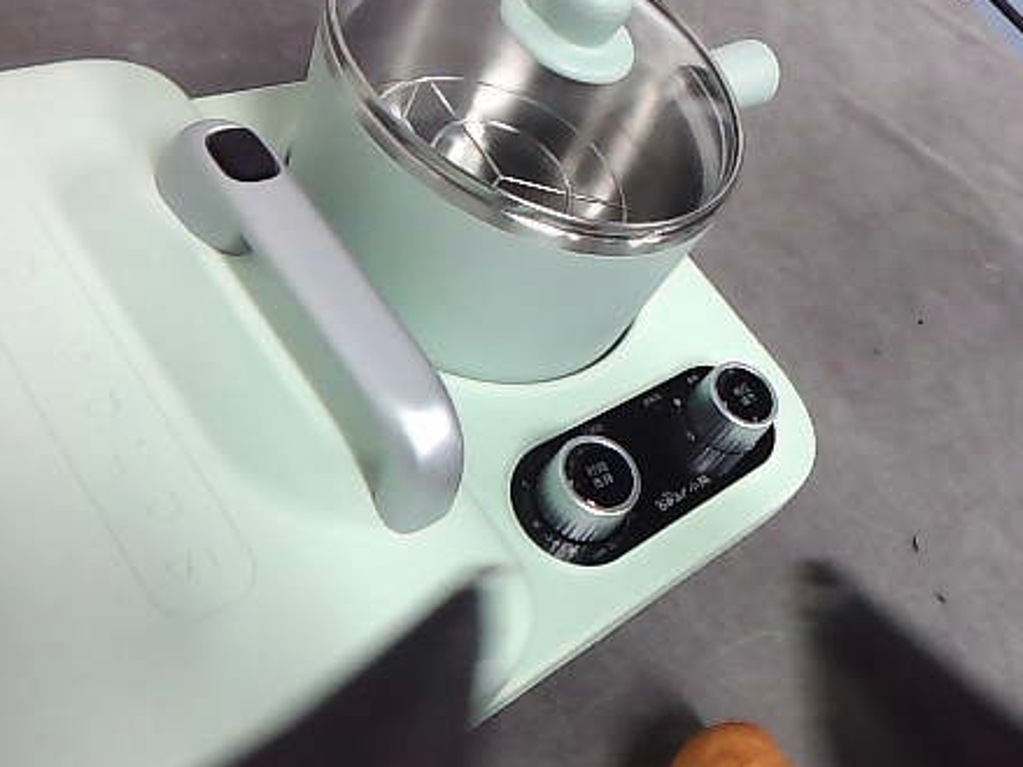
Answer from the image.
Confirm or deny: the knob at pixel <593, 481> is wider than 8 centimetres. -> No.
